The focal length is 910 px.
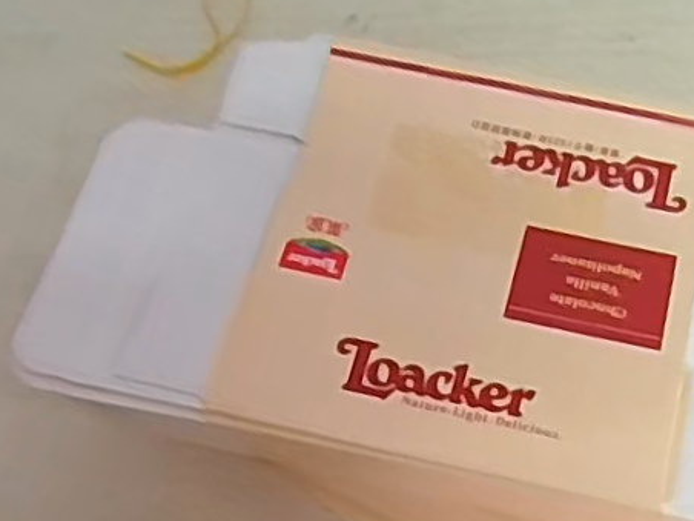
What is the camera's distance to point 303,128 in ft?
0.775

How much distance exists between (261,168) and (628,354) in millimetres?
99

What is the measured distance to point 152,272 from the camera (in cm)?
21.9

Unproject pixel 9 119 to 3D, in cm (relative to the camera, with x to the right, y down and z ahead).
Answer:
(-10.6, -4.4, 32.7)

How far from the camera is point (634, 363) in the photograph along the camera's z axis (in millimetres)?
192

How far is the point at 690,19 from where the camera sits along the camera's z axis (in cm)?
31.4

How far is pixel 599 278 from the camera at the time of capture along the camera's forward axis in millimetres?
204

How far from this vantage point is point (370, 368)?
0.201m

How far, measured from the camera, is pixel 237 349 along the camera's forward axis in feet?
0.679

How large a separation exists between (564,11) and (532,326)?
0.164 meters

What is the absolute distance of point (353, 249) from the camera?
0.216 m

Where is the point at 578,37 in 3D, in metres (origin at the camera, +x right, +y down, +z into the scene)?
(0.081, -0.077, 0.319)

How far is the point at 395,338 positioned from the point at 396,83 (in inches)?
2.70

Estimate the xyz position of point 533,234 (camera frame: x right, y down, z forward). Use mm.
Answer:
(44, -6, 212)

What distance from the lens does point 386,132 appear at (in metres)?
0.230
